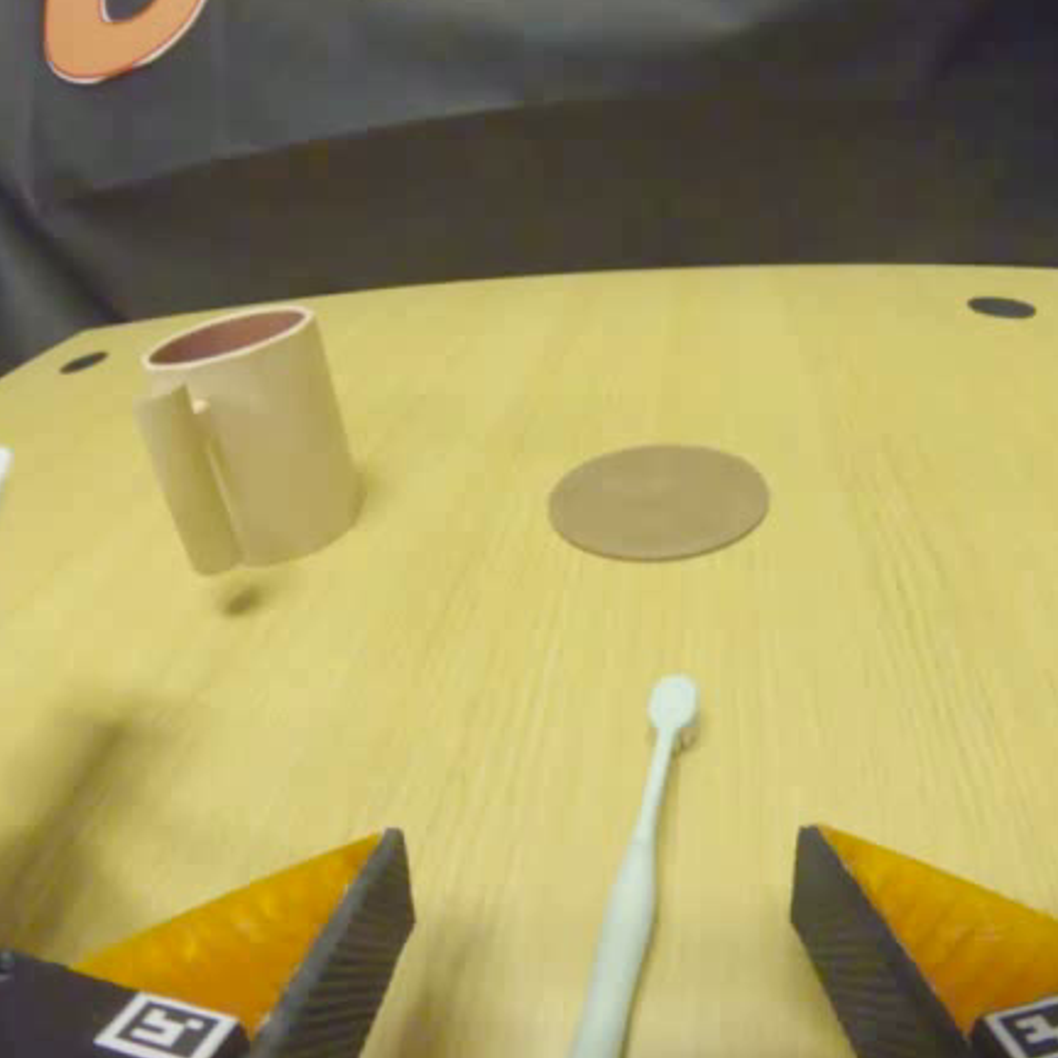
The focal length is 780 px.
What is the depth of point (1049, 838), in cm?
15.1
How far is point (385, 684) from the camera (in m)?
0.233
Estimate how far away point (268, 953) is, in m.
0.091
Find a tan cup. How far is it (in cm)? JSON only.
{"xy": [238, 415], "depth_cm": 27.4}
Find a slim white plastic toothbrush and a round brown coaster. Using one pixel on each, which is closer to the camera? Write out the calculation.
Slim white plastic toothbrush: pixel (596, 1044), depth: about 11.7 cm
Round brown coaster: pixel (662, 500), depth: about 31.7 cm
Comparison: 11.7 < 31.7
Closer to the camera: slim white plastic toothbrush
